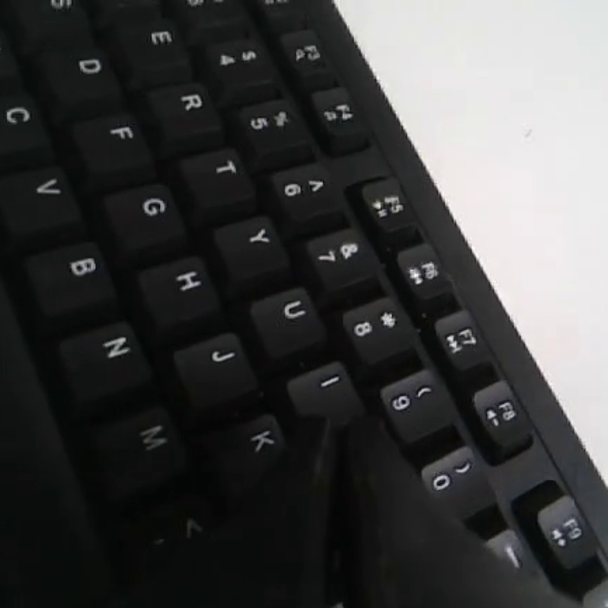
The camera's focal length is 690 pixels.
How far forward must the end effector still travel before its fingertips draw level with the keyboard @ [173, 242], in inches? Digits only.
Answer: 1.8
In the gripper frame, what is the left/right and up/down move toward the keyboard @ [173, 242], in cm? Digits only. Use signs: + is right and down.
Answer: [-3.5, -3.5]
